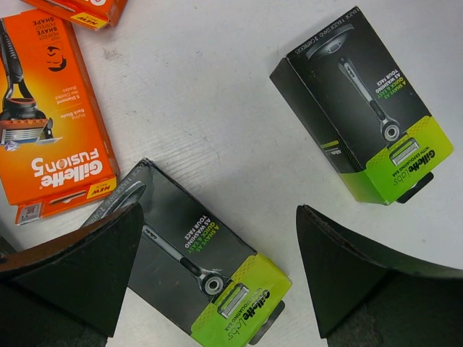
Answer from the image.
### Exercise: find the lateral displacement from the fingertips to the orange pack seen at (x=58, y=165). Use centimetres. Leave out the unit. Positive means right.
-16.2

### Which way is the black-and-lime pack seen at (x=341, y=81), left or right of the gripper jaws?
right

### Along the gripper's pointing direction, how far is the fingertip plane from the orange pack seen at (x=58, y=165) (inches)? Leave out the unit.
3.8

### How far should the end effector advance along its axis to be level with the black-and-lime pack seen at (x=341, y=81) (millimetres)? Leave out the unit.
168

